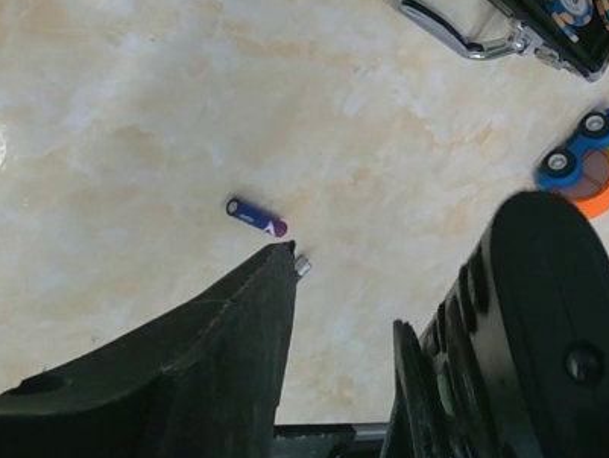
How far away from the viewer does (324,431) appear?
1.924 feet

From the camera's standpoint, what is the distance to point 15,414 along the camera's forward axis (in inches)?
2.12

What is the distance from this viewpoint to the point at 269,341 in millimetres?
149

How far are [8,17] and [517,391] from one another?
0.817 ft

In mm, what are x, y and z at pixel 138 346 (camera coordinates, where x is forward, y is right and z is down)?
(98, -23, 16)

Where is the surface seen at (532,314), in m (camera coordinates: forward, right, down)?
(0.081, 0.029, 0.011)

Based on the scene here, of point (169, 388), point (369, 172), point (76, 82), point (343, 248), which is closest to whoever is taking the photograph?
point (169, 388)

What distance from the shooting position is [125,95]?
306mm

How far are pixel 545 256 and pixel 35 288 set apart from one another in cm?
30.5

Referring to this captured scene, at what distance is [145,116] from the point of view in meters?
0.318

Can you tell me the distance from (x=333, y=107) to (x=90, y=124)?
0.133 meters

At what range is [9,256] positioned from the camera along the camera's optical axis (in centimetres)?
32.4

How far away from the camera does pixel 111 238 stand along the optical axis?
0.348 metres

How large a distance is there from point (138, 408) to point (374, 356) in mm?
501

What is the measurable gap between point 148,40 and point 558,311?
10.03 inches

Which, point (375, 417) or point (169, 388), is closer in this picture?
point (169, 388)

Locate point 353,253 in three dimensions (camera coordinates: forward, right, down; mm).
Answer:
(466, 36, 17)

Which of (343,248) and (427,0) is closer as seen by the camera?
(427,0)

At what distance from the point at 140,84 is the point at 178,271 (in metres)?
0.119

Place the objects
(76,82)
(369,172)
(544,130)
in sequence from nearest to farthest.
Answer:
(76,82), (369,172), (544,130)

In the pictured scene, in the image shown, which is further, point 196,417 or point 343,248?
point 343,248

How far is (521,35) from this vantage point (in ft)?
1.240

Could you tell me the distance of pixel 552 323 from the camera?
8.0 centimetres
